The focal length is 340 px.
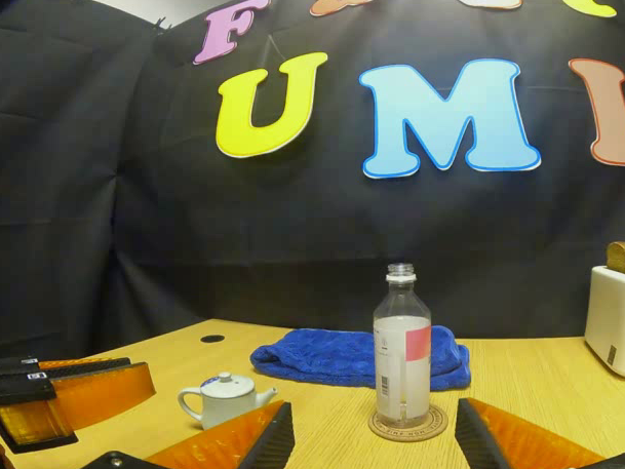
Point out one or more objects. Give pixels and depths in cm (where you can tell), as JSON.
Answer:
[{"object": "blue towel", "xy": [356, 357], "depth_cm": 45.1}, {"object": "teapot", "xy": [225, 398], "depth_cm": 27.0}, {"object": "water bottle", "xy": [402, 341]}]

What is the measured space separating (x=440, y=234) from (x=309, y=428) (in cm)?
42.5

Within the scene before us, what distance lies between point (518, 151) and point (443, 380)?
459mm

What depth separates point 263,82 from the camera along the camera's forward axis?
0.740 metres

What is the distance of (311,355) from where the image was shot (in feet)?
1.545

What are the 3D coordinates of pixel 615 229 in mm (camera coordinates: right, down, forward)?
(541, -31, 404)

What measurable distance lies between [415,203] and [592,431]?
0.498 metres

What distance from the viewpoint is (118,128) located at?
89.8 cm

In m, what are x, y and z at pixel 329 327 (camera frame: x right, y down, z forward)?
(0.033, 0.223, 0.663)

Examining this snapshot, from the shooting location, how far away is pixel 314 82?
670mm

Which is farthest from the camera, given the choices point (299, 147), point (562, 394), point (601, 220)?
point (299, 147)

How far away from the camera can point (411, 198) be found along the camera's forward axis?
57.5 centimetres

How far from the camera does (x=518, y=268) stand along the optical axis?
0.492m

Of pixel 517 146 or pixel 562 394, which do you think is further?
pixel 517 146

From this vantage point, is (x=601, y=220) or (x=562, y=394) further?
(x=601, y=220)

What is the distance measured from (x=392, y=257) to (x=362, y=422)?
0.360 metres

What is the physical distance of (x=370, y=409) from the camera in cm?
33.4

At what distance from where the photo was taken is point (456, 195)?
1.767ft
